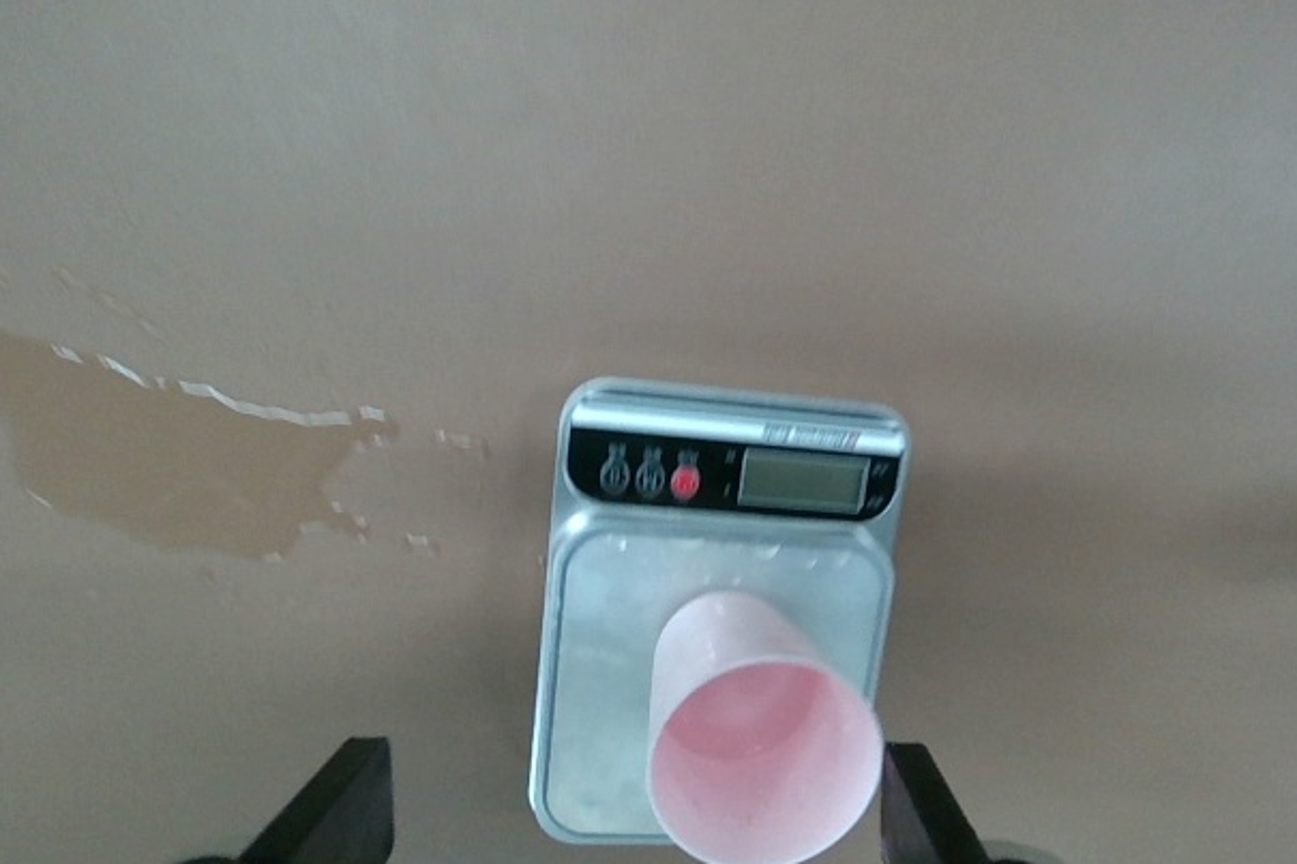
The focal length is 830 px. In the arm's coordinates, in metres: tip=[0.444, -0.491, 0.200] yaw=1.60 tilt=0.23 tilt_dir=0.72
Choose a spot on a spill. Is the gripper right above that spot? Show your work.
Spill: at (179, 464)
Where the gripper would land: (600, 483)
Error right in the picture ≈ -0.169 m
Error up in the picture ≈ 0.012 m
Picture right, in the arm's axes = (cos(yaw), sin(yaw)) = (cos(1.60), sin(1.60)) = (-0.029, 1.000)
Picture up, in the arm's axes = (-sin(yaw), cos(yaw)) = (-1.000, -0.029)
Move = error right × picture right + error up × picture up = -0.169 × (-0.029, 1.000) + 0.012 × (-1.000, -0.029) = (-0.007, -0.169) m
Target = tip + move = (0.444, -0.491) + (-0.007, -0.169) = (0.437, -0.660) m
Distance to move = √((-0.007)² + (-0.169)²) = 0.169 m
Lined up (within 0.02 m)? 0.169 ≥ 0.02, so no
